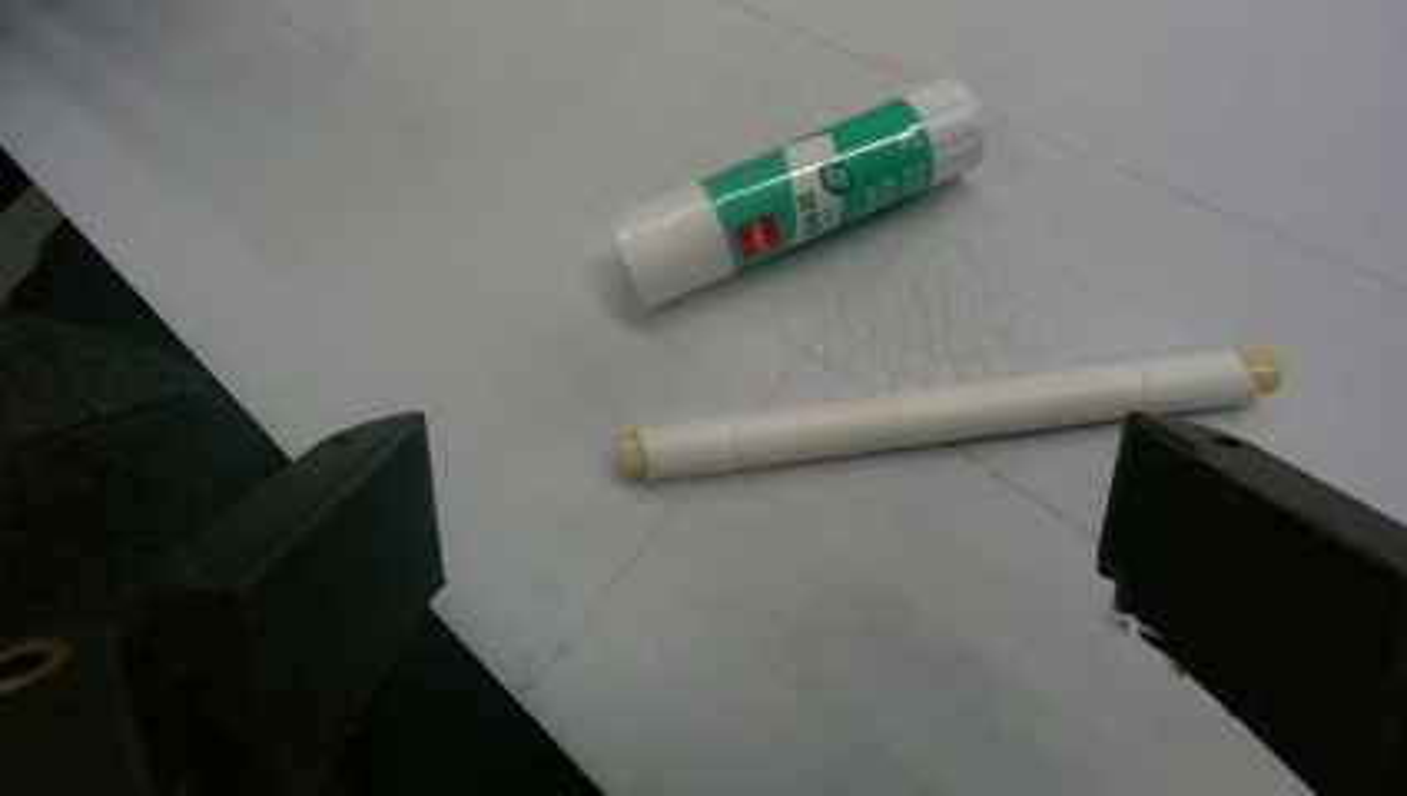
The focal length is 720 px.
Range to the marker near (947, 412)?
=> 6.5 inches.
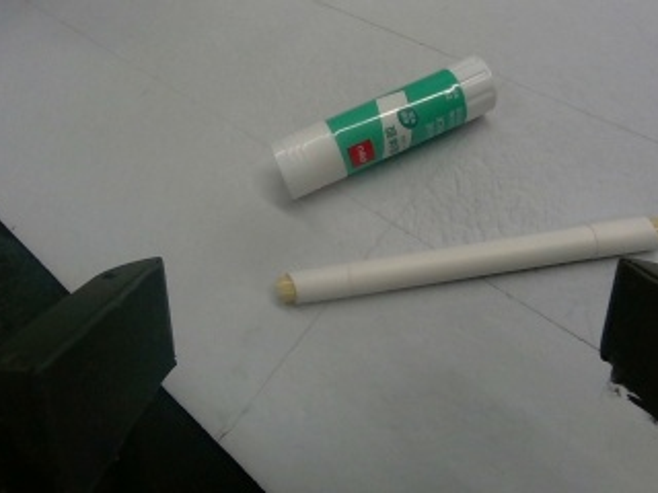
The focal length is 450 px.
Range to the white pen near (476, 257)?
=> 6.6 inches.
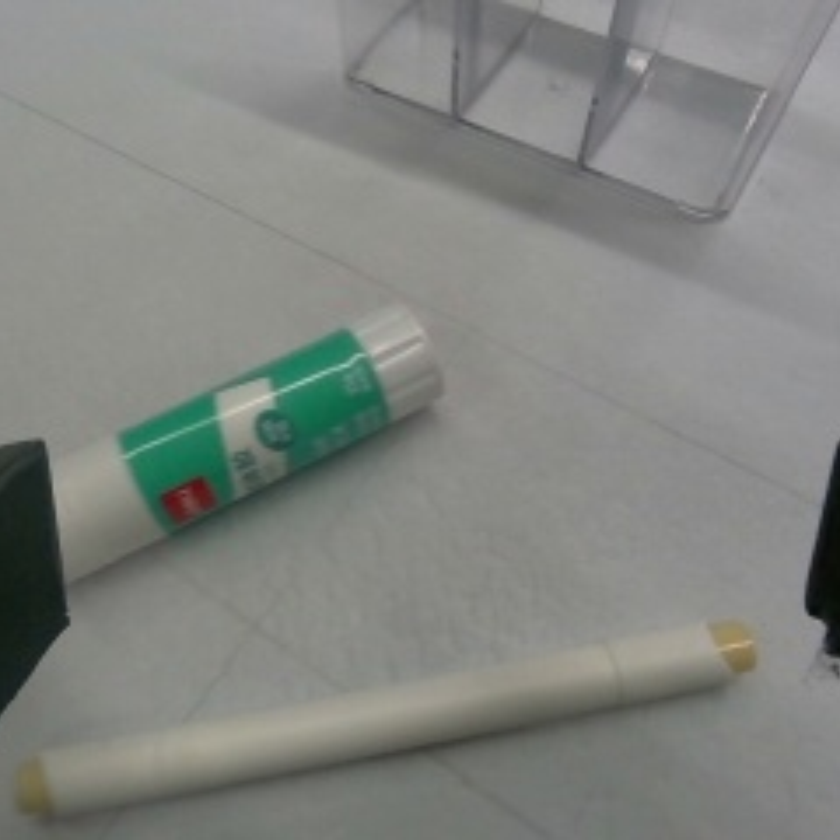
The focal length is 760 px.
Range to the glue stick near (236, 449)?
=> 6.4 inches.
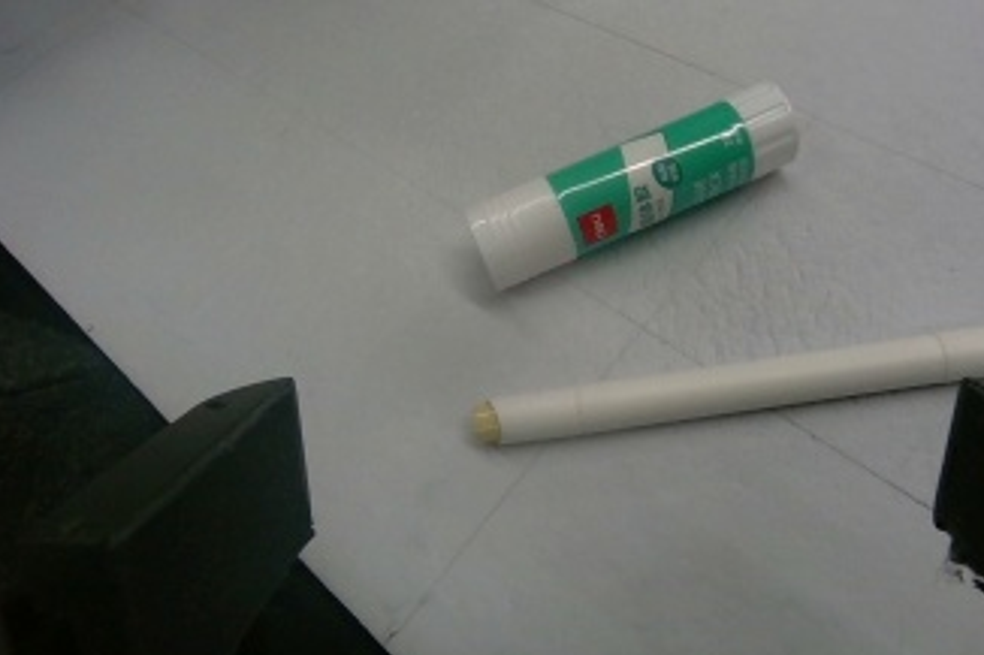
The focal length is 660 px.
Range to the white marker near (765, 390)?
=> 6.6 inches.
